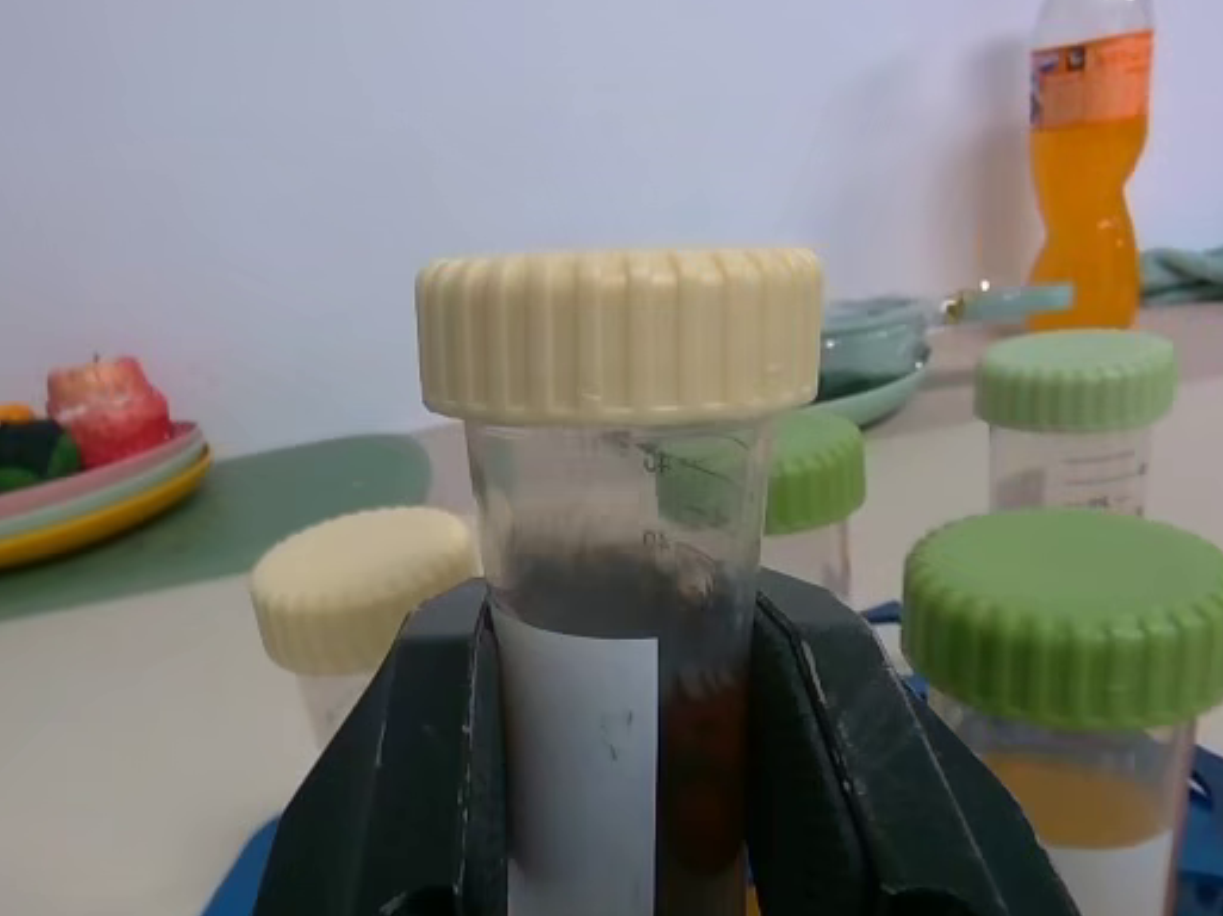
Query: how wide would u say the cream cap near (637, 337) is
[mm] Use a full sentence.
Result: Edge to edge, the cream cap near (637, 337) spans 12 millimetres.
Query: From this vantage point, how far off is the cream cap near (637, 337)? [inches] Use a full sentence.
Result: The camera sees the cream cap near (637, 337) at a depth of 2.6 inches.
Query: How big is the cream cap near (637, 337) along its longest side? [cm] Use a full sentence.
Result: Based on the photo, the length of the cream cap near (637, 337) is estimated at 3.1 centimetres.
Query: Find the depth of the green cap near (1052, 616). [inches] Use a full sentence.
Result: From the lens, the green cap near (1052, 616) is about 3.6 inches away.
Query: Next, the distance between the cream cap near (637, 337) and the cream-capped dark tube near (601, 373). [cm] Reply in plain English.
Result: Straight-line distance, the cream cap near (637, 337) to the cream-capped dark tube near (601, 373): 0.4 centimetres.
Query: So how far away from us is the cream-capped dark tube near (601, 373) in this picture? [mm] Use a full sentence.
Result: Looking through the camera, the cream-capped dark tube near (601, 373) is about 68 millimetres away.
